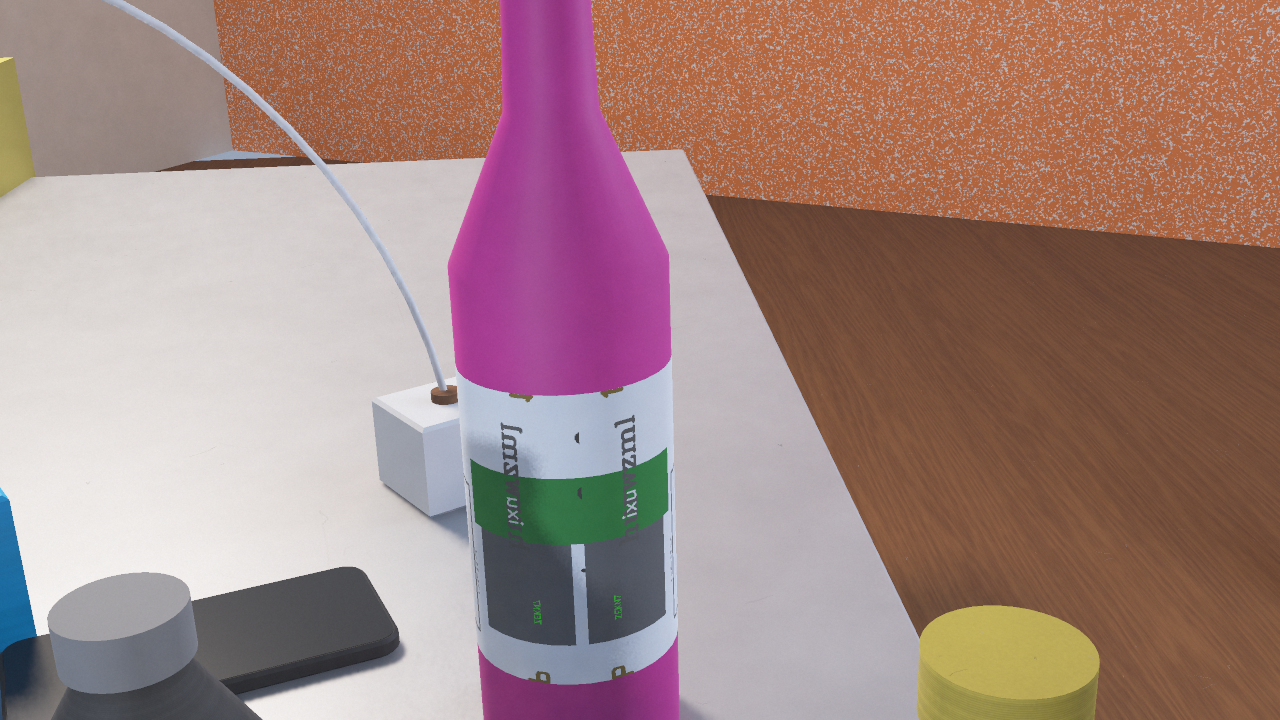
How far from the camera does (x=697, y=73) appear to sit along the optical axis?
3.816m

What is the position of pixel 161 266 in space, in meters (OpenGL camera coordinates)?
(-0.400, 0.078, -1.174)

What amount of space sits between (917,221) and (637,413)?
10.521 ft

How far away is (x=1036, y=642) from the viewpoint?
243 mm

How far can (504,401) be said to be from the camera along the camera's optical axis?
0.465 metres

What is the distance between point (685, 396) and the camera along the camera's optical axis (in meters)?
0.862

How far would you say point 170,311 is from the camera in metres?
1.056

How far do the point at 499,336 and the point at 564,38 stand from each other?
0.097 meters

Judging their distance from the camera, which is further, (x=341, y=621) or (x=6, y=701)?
(x=341, y=621)

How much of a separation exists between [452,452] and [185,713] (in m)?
0.401

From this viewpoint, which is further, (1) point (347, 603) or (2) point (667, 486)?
(1) point (347, 603)

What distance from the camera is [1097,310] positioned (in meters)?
2.871

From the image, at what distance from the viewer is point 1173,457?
2188 millimetres

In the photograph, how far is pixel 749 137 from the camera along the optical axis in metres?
3.803

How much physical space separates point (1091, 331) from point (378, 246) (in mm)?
2269

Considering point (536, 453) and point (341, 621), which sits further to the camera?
point (341, 621)

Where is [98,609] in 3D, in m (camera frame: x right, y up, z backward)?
(-0.119, -0.055, -0.309)

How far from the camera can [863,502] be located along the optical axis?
2.072 m

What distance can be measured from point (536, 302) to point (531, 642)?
4.98 inches

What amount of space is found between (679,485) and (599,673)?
0.252 metres

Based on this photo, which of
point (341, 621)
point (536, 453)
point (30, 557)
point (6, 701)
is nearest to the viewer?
point (536, 453)

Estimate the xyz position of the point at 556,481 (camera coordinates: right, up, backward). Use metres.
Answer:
(-0.028, -0.041, -0.470)

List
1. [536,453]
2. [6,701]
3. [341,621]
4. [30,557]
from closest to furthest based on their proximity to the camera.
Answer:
[536,453], [6,701], [341,621], [30,557]
